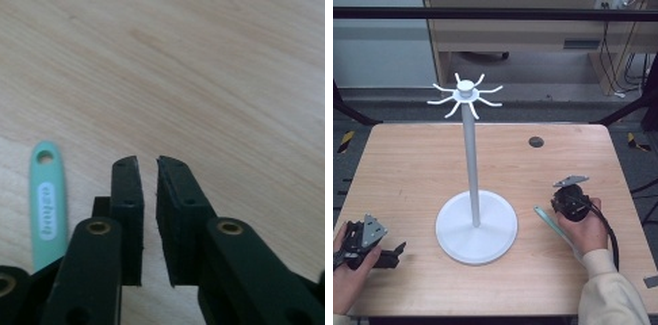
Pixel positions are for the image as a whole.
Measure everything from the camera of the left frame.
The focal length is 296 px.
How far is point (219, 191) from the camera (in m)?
0.140
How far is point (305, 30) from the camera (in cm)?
18.8
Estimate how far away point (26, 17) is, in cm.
17.0
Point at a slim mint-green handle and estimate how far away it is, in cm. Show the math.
Pixel: (46, 203)
Endpoints: (30, 206), (67, 205)
Size in pixels = √((67 - 30)² + (206 - 205)²) = 37 px
Physical size ≈ 1.6 cm
Depth = focal length × physical size / size in pixels = 296 × 1.6 / 37 = 12.8 cm
